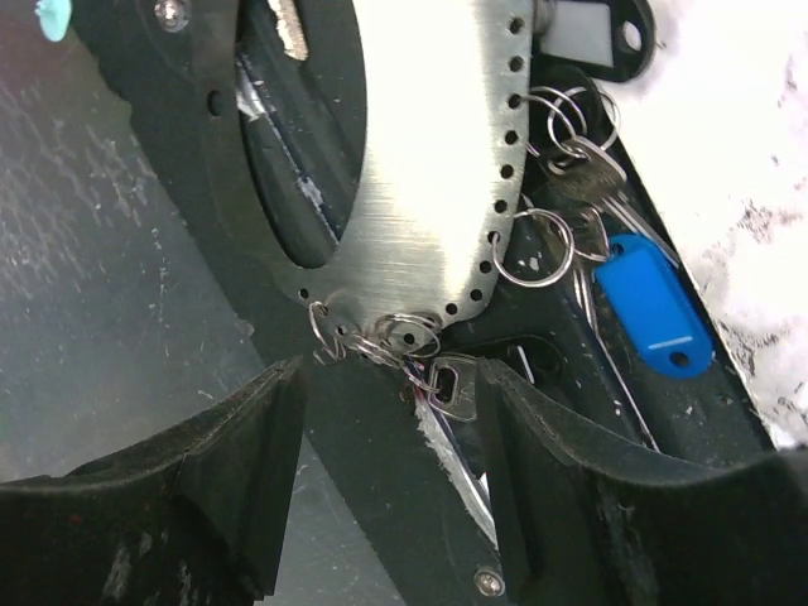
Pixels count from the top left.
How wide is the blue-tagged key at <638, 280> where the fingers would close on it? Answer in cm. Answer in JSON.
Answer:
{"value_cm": 1.9}
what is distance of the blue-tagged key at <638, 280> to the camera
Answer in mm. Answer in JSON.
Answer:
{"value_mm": 141}
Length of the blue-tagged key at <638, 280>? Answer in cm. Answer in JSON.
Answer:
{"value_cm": 4.6}
